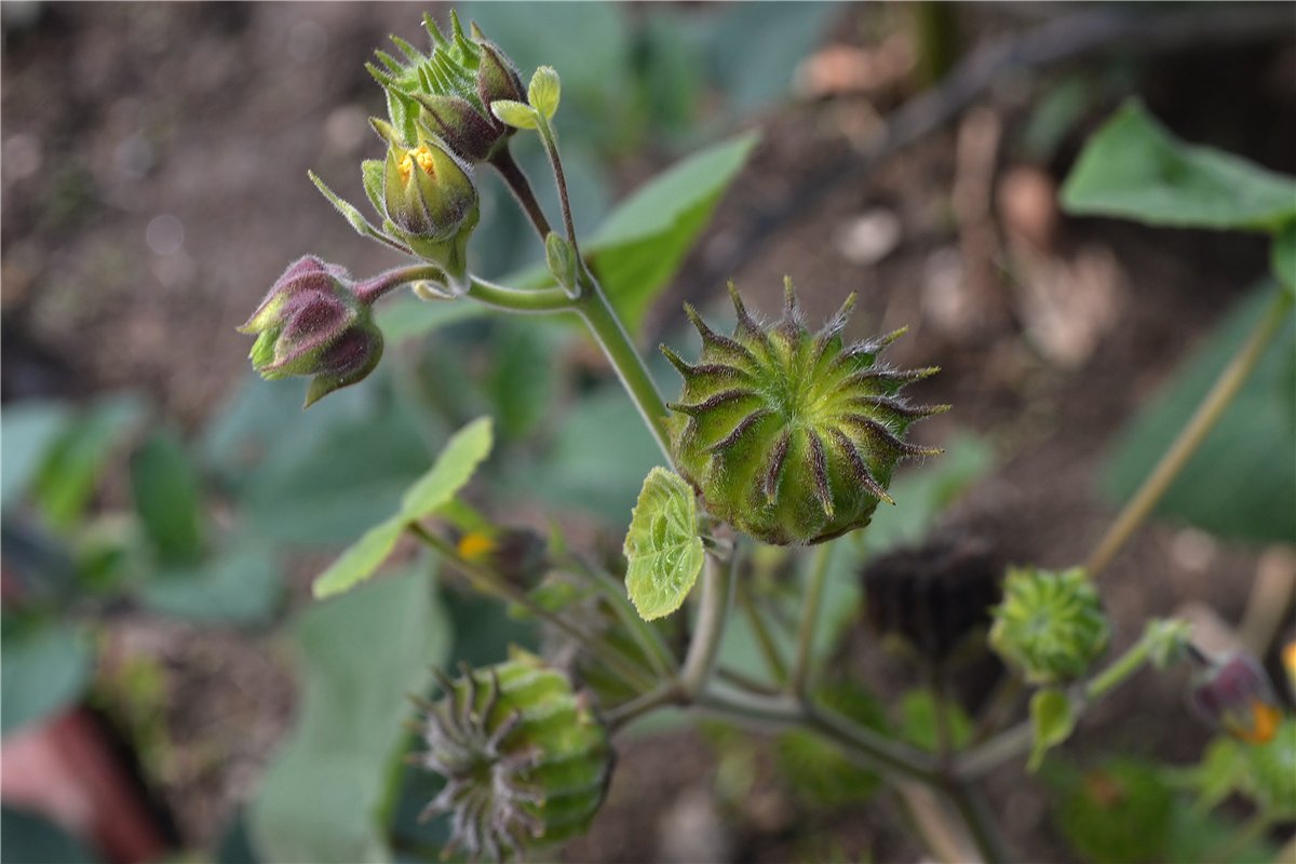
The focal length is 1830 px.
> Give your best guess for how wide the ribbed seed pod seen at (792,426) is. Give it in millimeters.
Looks like 20 mm.
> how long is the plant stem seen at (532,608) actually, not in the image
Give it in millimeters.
It's about 25 mm long.
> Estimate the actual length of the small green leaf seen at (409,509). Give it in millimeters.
Maybe 20 mm.
